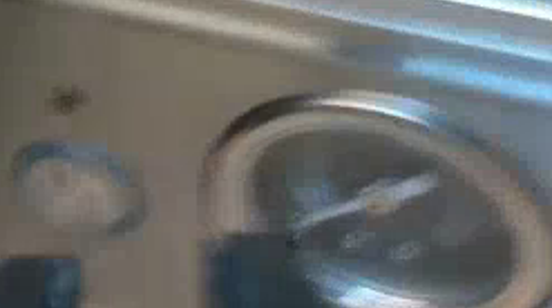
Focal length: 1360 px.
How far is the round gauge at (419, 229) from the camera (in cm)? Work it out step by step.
True size ≈ 4.7 cm
Edge pixels: (240, 119), (540, 304)
Size in the image = √((540 - 240)² + (304 - 119)²) = 352 px
Distance from the camera = focal length · true size / size in the image = 1360 · 4.7 / 352 = 18.2 cm
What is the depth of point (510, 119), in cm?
16.1
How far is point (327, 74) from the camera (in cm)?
16.6
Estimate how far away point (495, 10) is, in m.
0.153
